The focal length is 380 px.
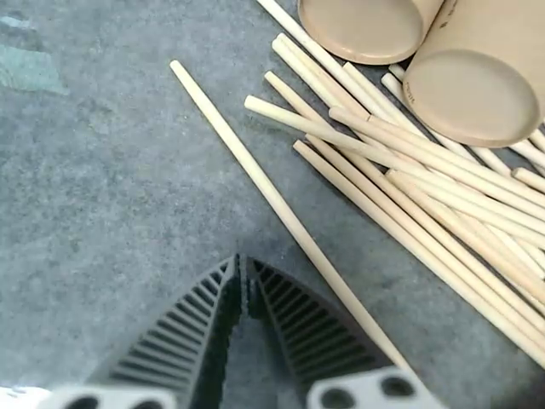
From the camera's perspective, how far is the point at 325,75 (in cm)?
17.7

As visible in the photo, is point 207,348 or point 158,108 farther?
point 158,108

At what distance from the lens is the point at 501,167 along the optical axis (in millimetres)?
181

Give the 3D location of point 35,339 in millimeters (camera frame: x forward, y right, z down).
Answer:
(134, -82, 47)

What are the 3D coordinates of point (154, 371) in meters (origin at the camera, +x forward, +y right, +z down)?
(0.078, -0.024, 0.034)

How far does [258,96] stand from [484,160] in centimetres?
11.0

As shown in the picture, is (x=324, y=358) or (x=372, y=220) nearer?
(x=324, y=358)

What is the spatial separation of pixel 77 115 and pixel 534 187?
204mm

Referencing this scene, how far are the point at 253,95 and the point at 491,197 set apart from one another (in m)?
0.119

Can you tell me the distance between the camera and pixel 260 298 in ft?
0.357

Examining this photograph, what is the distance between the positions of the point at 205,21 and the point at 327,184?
93mm

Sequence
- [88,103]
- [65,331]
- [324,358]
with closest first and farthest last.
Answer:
[324,358], [65,331], [88,103]

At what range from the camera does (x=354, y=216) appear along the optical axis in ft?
0.548

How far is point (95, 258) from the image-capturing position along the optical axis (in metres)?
0.144

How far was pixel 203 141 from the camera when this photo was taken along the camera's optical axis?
0.163m

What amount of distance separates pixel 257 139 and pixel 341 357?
0.108 metres

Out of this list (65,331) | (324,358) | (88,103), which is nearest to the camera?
(324,358)

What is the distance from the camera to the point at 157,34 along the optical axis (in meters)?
0.171

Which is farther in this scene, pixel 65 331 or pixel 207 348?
pixel 65 331

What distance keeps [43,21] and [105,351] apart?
0.137 m

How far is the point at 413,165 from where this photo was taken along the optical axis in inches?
6.81

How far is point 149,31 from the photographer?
0.170m

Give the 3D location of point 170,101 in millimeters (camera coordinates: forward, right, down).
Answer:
(164, -43, -44)
